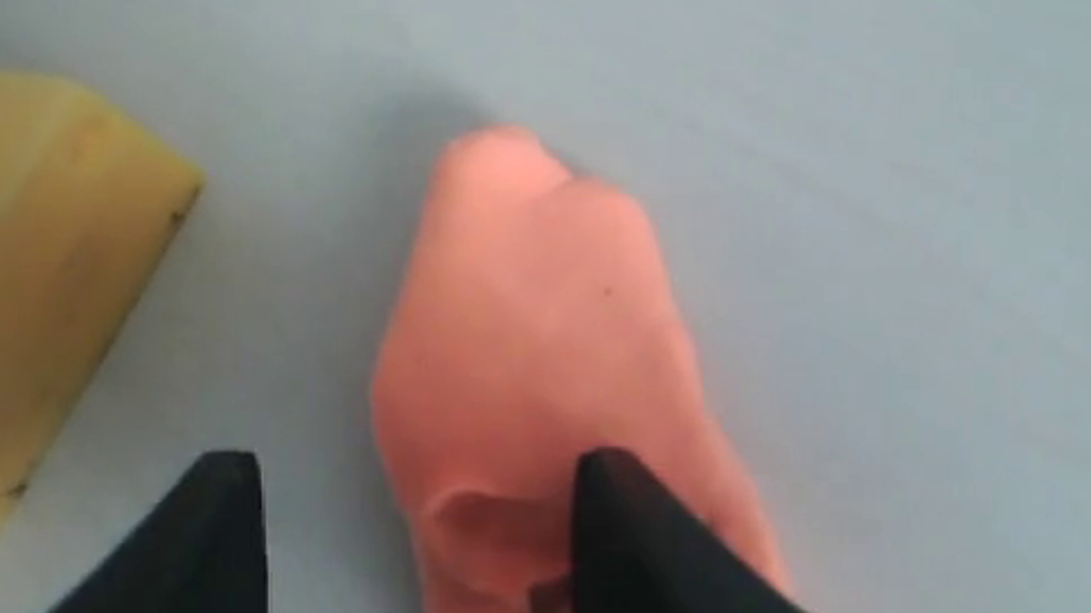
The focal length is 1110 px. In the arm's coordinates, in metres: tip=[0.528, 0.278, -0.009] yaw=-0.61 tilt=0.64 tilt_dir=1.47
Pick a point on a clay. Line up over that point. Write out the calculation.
Clay: at (537, 345)
Spot straight below the gripper: (453, 525)
Gap right in the picture ≈ 0.010 m
Gap up in the picture ≈ 0.020 m
Picture right, in the arm's axes = (cos(yaw), sin(yaw)) = (cos(-0.61), sin(-0.61)) = (0.820, -0.573)
Picture up, in the arm's axes = (-sin(yaw), cos(yaw)) = (0.573, 0.820)
Move = gap right × picture right + gap up × picture up = 0.010 × (0.820, -0.573) + 0.020 × (0.573, 0.820) = (0.020, 0.011) m
Target = tip + move = (0.528, 0.278) + (0.020, 0.011) = (0.548, 0.289) m
Length of the move = √(0.020² + 0.011²) = 0.023 m
Lined up before moving (within 0.02 m)? 0.023 ≥ 0.02, so no
